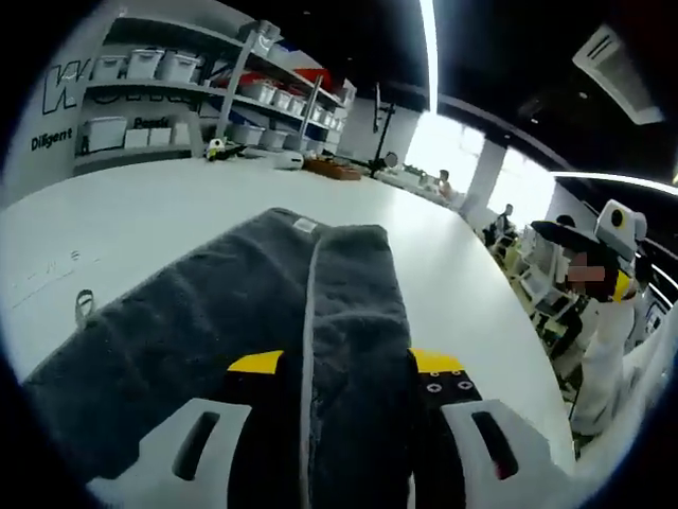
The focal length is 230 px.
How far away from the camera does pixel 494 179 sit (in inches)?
183.90

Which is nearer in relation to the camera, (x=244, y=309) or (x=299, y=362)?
(x=299, y=362)

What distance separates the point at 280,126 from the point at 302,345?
3983mm

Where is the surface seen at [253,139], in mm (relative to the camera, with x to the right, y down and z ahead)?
(-1107, -1421, 2372)

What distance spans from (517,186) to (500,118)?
2120 millimetres

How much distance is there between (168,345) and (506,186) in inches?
259.08

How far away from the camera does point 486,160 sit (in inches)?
181.18

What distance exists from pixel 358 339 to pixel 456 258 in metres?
0.408

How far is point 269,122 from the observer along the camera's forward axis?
120.90 inches

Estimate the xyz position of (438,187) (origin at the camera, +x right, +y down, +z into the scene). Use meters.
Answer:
(1.520, -1.072, 3.261)

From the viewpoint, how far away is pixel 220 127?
1697mm

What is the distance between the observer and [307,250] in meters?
0.284

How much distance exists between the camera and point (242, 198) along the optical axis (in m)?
0.417

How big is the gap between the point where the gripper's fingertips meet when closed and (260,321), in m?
0.072

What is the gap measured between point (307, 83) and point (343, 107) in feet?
5.013

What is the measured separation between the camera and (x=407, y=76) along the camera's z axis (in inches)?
135.73

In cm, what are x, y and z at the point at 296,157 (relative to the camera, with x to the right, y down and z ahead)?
(-20.8, -42.8, 91.7)

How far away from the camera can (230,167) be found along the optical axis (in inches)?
27.66

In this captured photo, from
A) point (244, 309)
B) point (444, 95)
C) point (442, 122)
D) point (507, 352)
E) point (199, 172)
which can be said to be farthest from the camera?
point (442, 122)

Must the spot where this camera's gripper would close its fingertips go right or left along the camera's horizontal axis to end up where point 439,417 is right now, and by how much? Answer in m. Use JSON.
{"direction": "right", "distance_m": 0.038}

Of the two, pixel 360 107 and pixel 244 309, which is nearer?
pixel 244 309

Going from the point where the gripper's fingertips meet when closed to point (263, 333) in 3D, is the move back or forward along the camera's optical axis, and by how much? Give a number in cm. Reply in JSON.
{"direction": "forward", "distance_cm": 2.7}

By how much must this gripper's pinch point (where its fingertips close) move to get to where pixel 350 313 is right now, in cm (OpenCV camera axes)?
(0.9, 0.0, 6.2)

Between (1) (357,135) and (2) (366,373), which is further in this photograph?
(1) (357,135)

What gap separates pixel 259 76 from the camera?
2301mm

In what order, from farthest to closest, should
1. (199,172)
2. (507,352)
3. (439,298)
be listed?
(199,172) > (439,298) > (507,352)

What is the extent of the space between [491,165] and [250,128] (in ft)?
18.238
